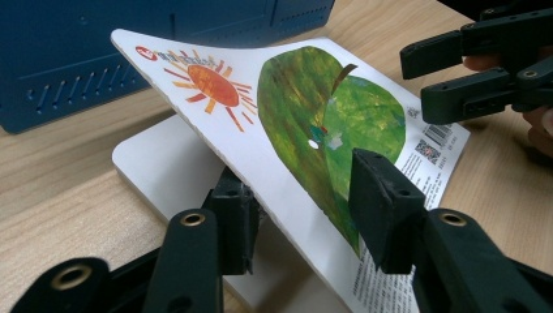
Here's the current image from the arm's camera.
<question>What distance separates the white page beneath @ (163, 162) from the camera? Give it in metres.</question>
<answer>Its depth is about 0.14m.</answer>
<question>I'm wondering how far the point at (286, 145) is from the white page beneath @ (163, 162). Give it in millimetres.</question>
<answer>Around 69mm.</answer>
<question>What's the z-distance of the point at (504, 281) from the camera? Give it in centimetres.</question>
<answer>It's 5cm away.</answer>
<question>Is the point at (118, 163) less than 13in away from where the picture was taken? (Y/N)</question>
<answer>Y</answer>
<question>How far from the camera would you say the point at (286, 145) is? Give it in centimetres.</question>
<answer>10cm, roughly.</answer>
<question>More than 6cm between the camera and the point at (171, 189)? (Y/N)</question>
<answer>Y</answer>
